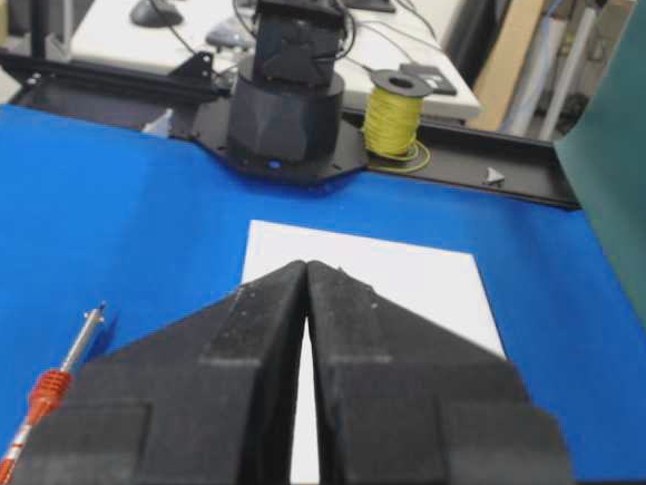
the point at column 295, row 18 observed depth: 0.653 m
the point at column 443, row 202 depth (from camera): 0.788 m
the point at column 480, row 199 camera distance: 0.810 m
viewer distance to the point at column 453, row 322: 0.597 m
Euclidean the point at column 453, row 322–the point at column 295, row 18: 0.304 m
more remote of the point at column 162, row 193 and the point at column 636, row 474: the point at column 162, row 193
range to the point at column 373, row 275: 0.638 m
